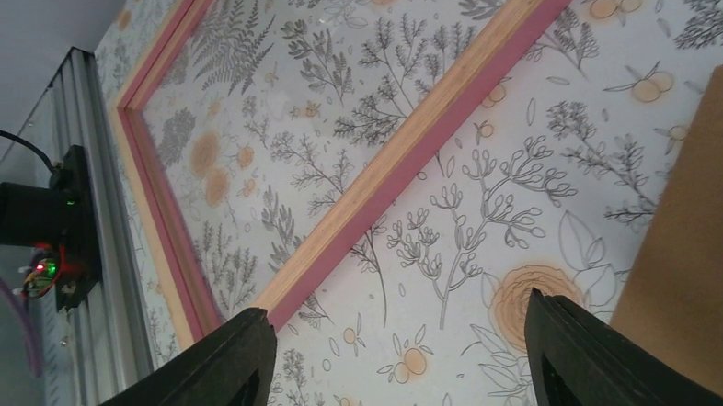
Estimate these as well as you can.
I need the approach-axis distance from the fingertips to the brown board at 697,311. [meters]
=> 0.038 m
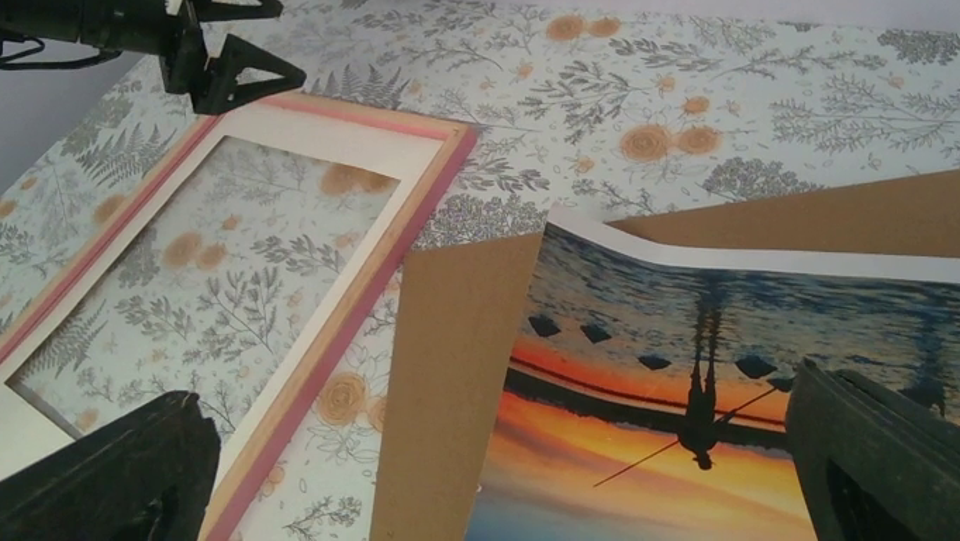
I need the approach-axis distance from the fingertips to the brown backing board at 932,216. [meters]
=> 0.279 m
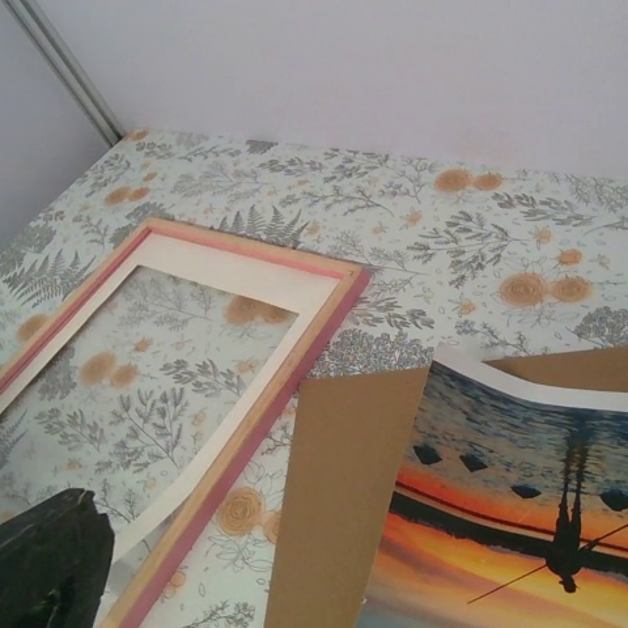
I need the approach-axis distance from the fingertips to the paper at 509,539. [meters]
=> 0.203 m
